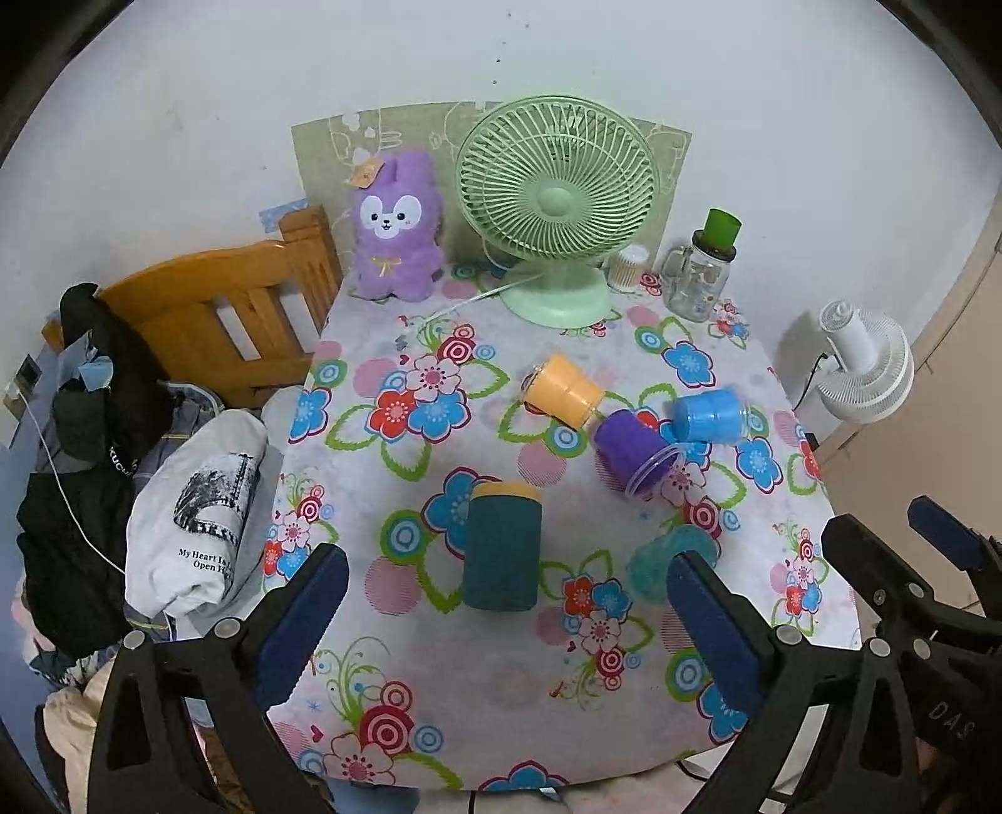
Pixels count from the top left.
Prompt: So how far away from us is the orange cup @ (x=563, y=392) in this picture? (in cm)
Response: 40.0 centimetres

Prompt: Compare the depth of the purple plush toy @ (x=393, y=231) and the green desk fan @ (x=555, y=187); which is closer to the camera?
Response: The green desk fan

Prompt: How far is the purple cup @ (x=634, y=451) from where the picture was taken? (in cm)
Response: 35.8 centimetres

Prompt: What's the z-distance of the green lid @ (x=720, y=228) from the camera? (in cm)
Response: 42.7 centimetres

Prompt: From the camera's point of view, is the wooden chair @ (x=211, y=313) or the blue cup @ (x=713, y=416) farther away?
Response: The wooden chair

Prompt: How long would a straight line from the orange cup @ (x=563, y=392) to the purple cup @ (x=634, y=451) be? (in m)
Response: 0.098 metres

